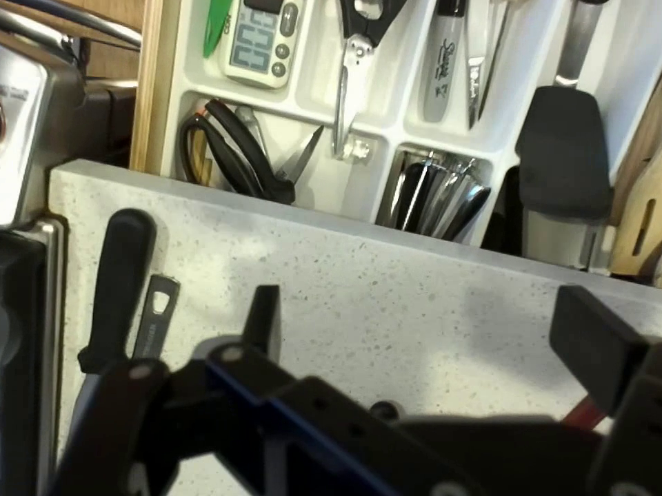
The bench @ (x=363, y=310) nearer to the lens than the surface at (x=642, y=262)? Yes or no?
Yes.

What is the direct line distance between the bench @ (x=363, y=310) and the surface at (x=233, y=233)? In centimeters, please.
~11.0 centimeters

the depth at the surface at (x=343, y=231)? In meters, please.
Its depth is about 0.361 meters.

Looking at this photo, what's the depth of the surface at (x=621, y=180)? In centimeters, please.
Estimated at 44.0 centimeters.

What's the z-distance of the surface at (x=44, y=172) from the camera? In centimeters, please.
It's about 33.7 centimeters away.

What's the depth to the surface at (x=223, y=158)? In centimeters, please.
Approximately 43.6 centimeters.

